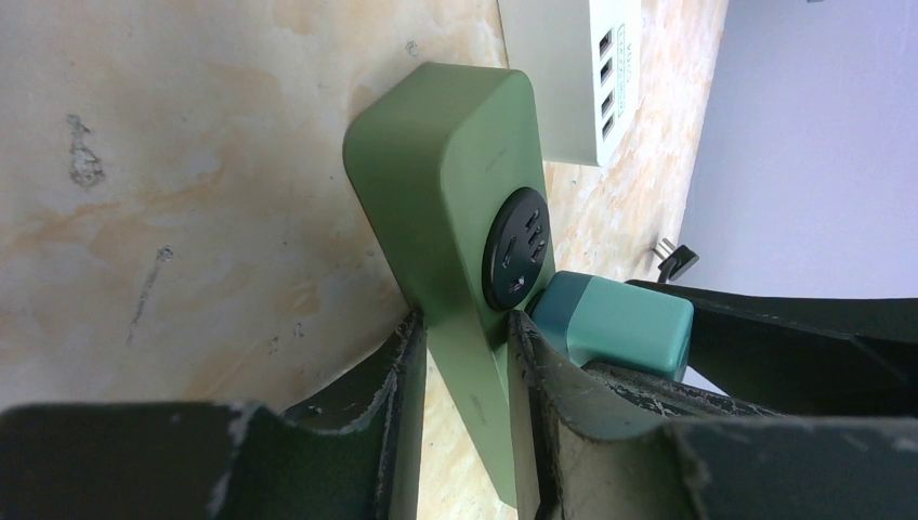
**Question:** Viewing this image upside down (turned, not mirrored), which side of the teal plug @ 606,320 is the green power strip @ 441,143 on, left or right?
**Answer:** right

**Question:** After a 180-degree roll of the camera about its lens axis, is the green power strip @ 441,143 pictured to the left or right of the teal plug @ 606,320?
**Answer:** right

**Question:** Trimming the picture strip by strip from its top, does the green power strip @ 441,143 survive longer than the teal plug @ 606,320?
**Answer:** no

**Question:** If a loop walks image rows from top to bottom, which of the teal plug @ 606,320 or the green power strip @ 441,143 does it hit last?
**Answer:** the teal plug

